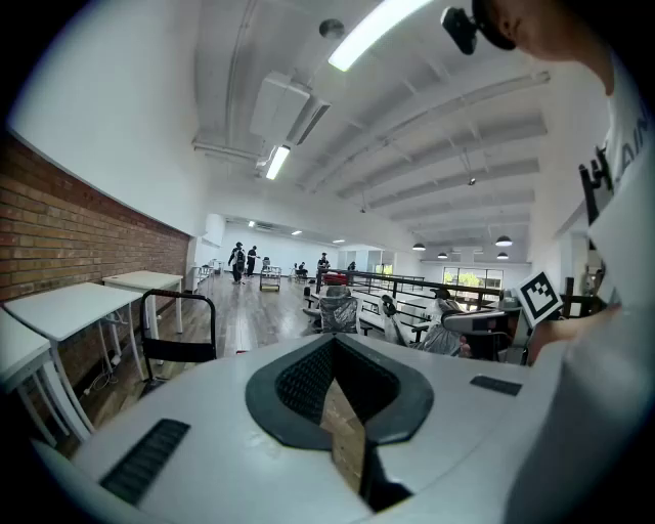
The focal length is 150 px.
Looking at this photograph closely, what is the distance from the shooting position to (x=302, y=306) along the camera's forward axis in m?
3.711

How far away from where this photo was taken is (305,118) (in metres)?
1.488

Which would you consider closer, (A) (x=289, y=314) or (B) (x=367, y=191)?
(A) (x=289, y=314)

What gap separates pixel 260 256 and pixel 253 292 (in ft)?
5.229

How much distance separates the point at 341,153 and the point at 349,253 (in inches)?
150.84

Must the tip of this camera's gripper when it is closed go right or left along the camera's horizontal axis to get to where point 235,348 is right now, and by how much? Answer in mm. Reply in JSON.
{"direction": "left", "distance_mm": 1129}

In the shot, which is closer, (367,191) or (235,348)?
(235,348)

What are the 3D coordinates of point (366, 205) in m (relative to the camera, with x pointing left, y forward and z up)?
(-1.250, 5.123, 1.913)

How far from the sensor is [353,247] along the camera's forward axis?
19.824ft

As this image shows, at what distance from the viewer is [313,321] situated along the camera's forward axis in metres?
2.748

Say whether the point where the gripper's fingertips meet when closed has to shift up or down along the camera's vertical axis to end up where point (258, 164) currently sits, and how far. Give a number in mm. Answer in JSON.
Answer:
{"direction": "up", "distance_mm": 1747}

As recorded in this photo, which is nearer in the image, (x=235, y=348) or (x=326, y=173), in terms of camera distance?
(x=235, y=348)

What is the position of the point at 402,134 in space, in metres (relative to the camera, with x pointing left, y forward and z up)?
(-1.210, 2.047, 2.120)

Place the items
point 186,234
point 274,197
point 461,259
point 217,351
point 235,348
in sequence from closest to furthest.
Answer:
point 217,351, point 235,348, point 186,234, point 274,197, point 461,259

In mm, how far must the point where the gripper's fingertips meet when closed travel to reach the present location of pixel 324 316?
1928

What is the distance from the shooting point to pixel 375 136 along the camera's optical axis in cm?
220.8

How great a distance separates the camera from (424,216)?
4.880 meters

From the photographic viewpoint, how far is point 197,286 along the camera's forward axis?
10.877 feet

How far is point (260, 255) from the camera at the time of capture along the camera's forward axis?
5504mm

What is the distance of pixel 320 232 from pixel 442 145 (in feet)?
12.436

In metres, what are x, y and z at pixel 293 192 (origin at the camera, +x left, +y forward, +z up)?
(1.101, 4.284, 1.988)

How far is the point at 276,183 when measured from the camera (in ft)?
13.241

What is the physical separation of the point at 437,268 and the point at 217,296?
8324 millimetres

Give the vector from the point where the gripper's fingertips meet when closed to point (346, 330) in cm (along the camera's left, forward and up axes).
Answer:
(-19.0, 173.9, -82.5)

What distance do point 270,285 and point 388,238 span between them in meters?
4.739

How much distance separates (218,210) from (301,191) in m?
2.369

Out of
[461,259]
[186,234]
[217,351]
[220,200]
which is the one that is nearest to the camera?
[217,351]
